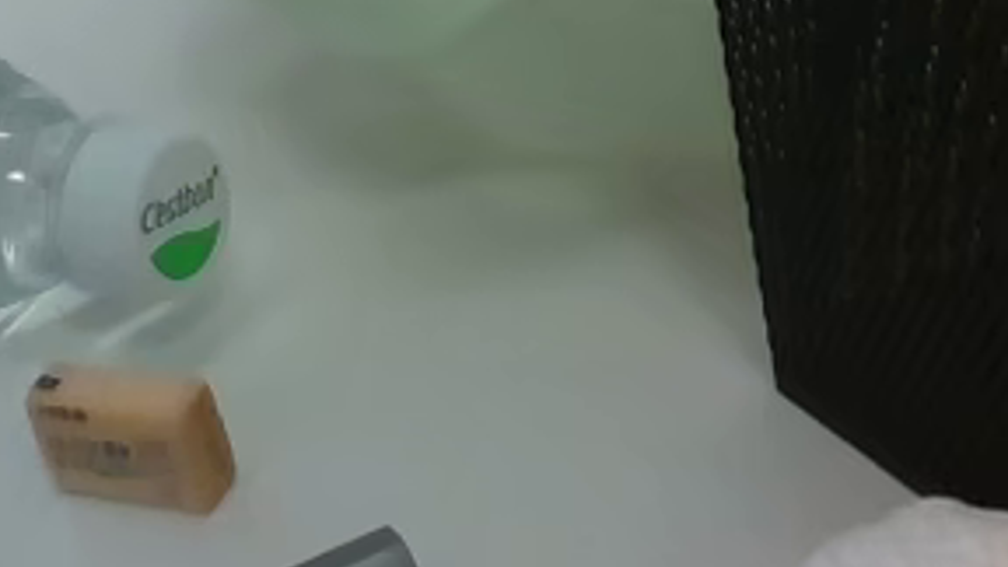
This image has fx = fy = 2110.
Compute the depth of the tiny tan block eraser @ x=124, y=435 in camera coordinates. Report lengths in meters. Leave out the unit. 0.35
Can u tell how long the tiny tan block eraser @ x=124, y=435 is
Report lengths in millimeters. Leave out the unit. 35
